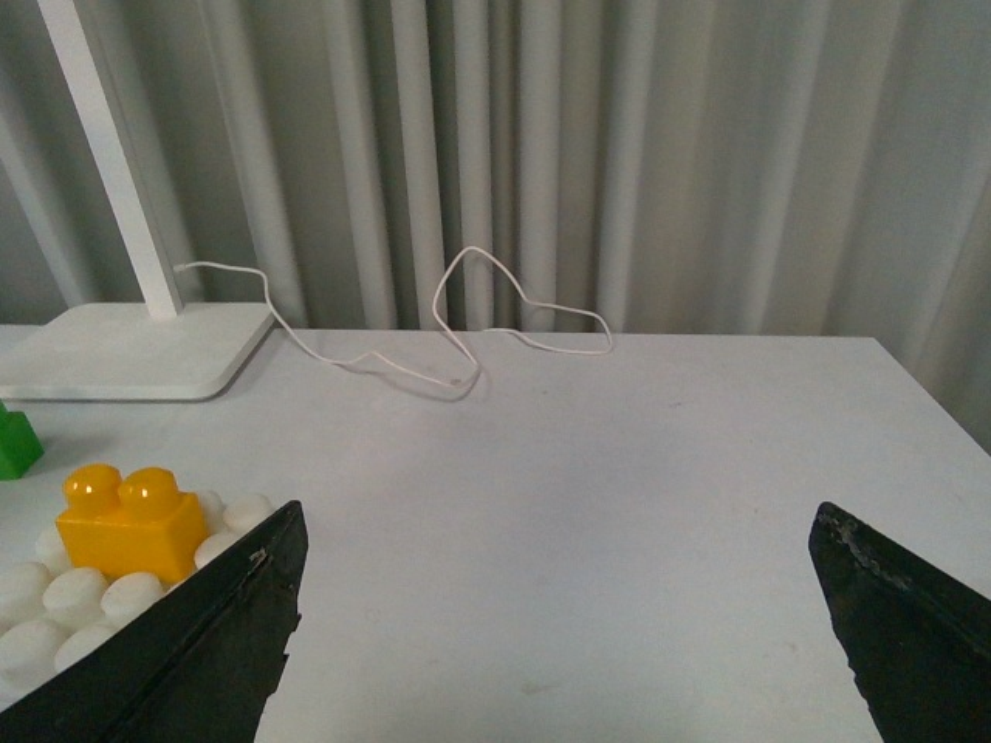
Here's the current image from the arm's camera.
To point the jaws dead-on at the yellow block at (135, 525), how much should they move horizontally and vertically in the gripper frame? left by 18 centimetres, down by 14 centimetres
How far ahead of the fingertips, along the approach axis, is the yellow block at (135, 525)? 15 centimetres
